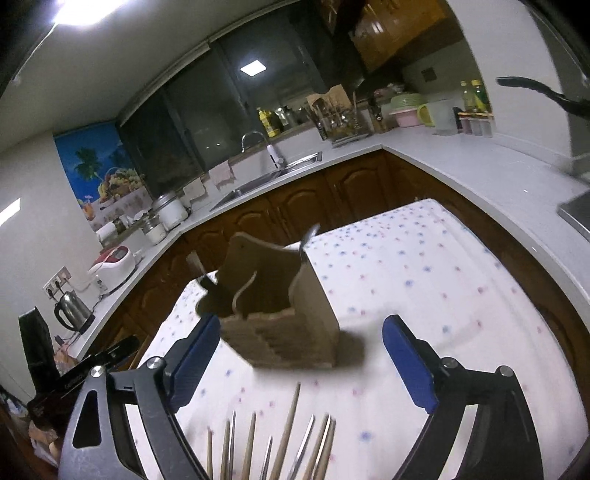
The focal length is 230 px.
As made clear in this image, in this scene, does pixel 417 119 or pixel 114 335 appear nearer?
pixel 114 335

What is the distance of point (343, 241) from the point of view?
1.681 ft

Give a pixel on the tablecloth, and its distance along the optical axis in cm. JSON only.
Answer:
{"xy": [424, 277], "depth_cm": 31.6}

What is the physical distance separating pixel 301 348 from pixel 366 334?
9.5cm

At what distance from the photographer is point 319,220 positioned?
133.6 centimetres

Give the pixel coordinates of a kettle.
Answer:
(72,314)

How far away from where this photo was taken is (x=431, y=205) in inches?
18.15

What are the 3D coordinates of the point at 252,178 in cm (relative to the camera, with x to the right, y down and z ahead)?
(-38.9, -61.8, 176.6)

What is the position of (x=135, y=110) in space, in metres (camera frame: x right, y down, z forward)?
(-1.725, -1.496, 1.550)

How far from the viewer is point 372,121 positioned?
134.0 centimetres

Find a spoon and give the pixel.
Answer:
(310,236)

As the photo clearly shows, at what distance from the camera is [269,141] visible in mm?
1562

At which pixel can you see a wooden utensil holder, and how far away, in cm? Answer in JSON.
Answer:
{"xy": [313, 314], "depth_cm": 23.7}

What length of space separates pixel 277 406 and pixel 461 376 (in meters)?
0.259

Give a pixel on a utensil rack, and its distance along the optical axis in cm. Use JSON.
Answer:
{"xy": [339, 118], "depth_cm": 128.4}

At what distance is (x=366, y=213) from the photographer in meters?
1.279

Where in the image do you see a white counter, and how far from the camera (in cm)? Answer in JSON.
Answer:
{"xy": [461, 166], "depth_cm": 45.3}

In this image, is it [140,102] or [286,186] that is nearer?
[286,186]

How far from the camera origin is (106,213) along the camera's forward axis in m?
1.435

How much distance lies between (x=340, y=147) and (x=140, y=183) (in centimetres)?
202.3

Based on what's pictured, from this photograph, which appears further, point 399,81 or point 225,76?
point 225,76

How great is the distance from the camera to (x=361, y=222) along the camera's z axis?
549mm

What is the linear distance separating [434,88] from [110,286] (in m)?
2.339
